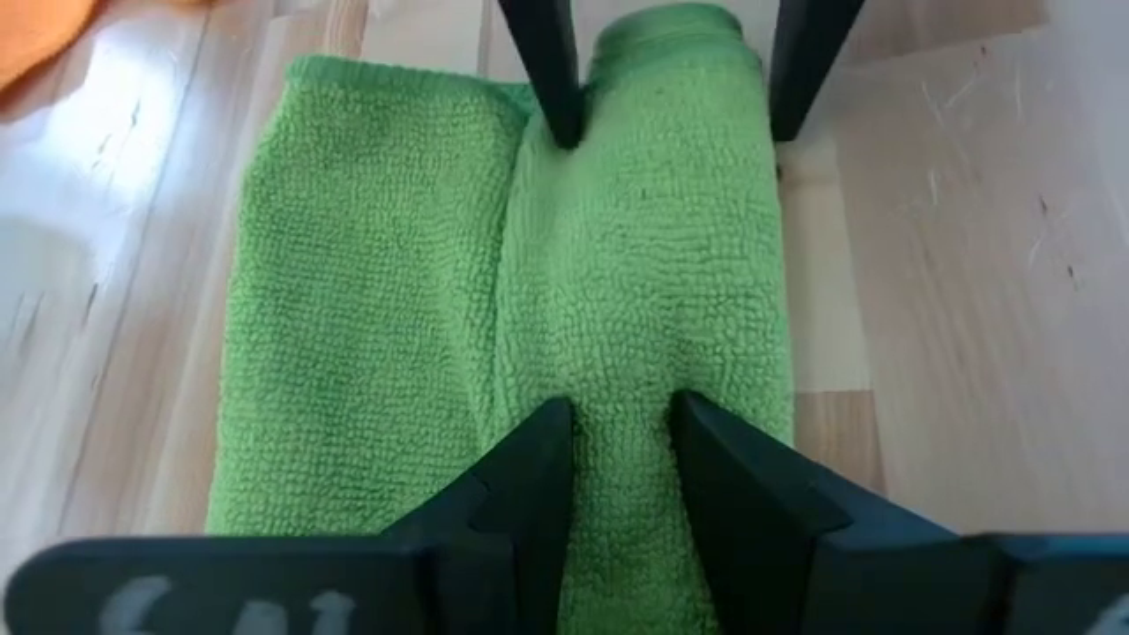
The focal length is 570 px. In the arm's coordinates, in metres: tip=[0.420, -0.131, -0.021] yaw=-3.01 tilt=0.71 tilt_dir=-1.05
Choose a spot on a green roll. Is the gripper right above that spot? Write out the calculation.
Green roll: at (618, 380)
Where the gripper would land: (622, 422)
Gap right in the image ≈ 0.002 m
Gap up in the image ≈ 0.007 m
Image right, in the arm's axes = (cos(yaw), sin(yaw)) = (cos(-3.01), sin(-3.01)) = (-0.991, -0.131)
Image up, in the arm's axes = (-sin(yaw), cos(yaw)) = (0.131, -0.991)
Move = gap right × image right + gap up × image up = 0.002 × (-0.991, -0.131) + 0.007 × (0.131, -0.991) = (-0.001, -0.007) m
New position = tip + move = (0.420, -0.131) + (-0.001, -0.007) = (0.419, -0.138) m
Length of the move = √((-0.001)² + (-0.007)²) = 0.007 m
Lined up (within 0.02 m)? 0.007 < 0.02, so yes
